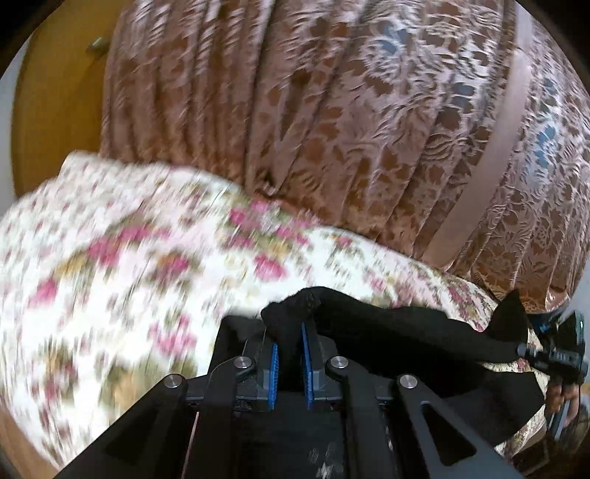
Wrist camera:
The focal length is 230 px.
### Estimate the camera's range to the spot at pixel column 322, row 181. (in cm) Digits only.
49

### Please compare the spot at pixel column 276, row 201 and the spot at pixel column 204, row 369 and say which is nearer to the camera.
spot at pixel column 204, row 369

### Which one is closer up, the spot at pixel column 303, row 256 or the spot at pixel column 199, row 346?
spot at pixel column 199, row 346

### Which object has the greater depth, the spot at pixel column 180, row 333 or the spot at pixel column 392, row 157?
spot at pixel column 392, row 157

